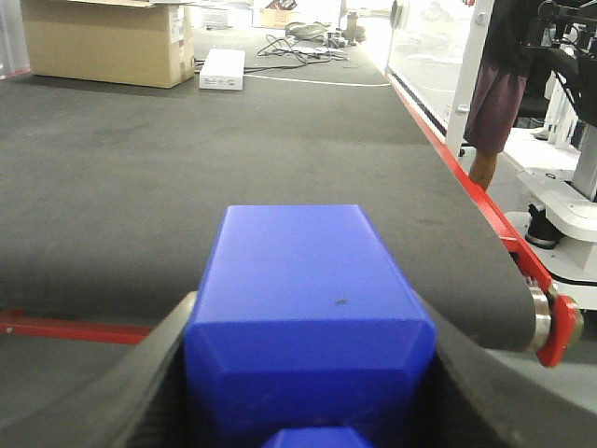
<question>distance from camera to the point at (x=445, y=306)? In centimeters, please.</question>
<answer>57.4 cm</answer>
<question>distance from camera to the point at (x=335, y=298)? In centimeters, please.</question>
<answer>9.1 cm</answer>
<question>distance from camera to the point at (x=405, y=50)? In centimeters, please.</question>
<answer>180.7 cm</answer>
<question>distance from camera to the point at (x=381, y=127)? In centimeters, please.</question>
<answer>122.6 cm</answer>
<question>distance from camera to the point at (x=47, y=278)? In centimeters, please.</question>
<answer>58.4 cm</answer>
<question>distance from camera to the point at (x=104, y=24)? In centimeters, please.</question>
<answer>137.4 cm</answer>
